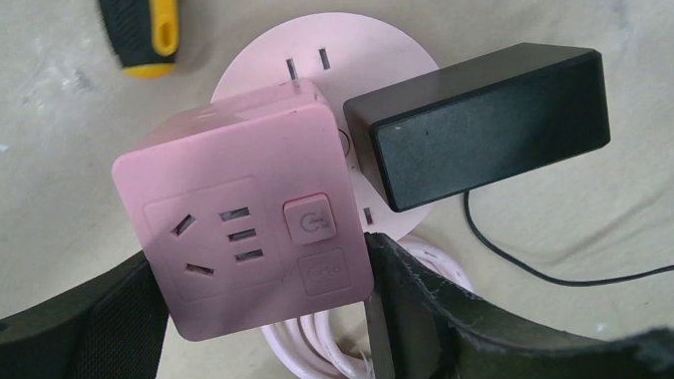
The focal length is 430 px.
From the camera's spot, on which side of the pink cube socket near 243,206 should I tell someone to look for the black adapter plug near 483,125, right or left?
right
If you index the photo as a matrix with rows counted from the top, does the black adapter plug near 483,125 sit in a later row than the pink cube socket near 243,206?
no
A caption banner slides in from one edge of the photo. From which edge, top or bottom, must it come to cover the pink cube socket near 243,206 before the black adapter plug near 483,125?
bottom
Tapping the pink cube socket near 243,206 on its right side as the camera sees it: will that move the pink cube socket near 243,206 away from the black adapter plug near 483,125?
yes
